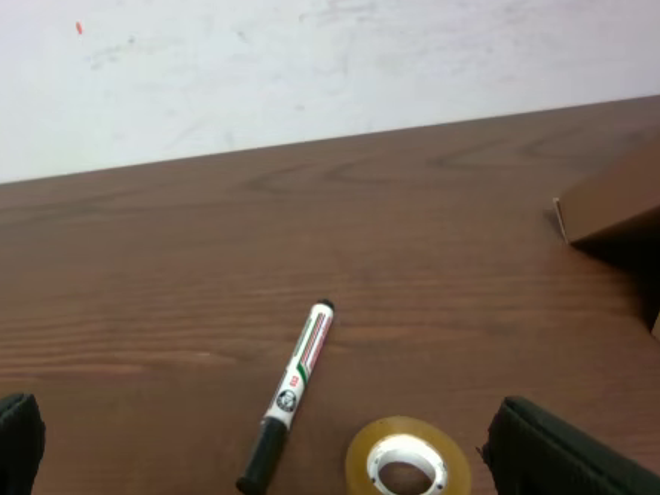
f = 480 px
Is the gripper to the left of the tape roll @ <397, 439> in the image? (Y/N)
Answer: Y
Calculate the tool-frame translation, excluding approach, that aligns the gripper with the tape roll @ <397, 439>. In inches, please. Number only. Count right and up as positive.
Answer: [2.6, -4.4]
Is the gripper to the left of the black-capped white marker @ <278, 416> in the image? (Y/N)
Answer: Y
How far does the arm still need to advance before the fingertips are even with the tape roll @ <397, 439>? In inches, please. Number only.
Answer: 3.9
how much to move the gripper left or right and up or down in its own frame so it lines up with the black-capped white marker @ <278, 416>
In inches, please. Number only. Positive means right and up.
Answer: [0.4, -4.8]
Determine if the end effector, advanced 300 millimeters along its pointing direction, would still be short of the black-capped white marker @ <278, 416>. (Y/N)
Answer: N
